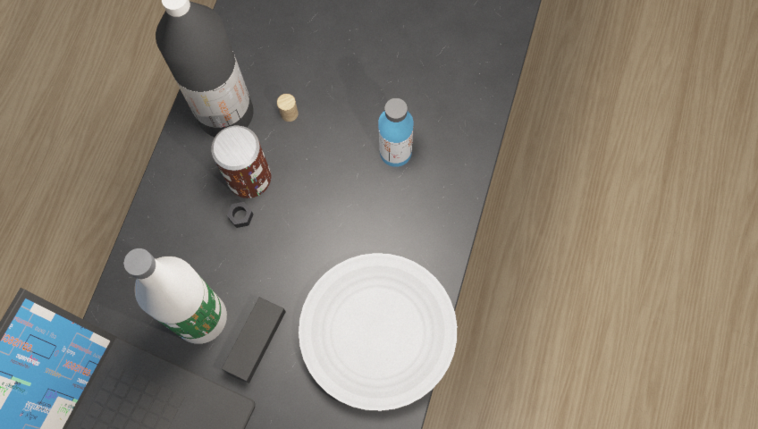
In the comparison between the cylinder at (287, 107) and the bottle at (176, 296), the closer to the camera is the bottle.
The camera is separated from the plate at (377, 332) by 1.155 m.
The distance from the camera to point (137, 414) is 1.116 m.
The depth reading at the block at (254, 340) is 1.134 m.
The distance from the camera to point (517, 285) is 1.922 m.
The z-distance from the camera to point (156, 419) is 1.113 m.
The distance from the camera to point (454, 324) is 1.138 m.
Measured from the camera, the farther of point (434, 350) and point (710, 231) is point (710, 231).
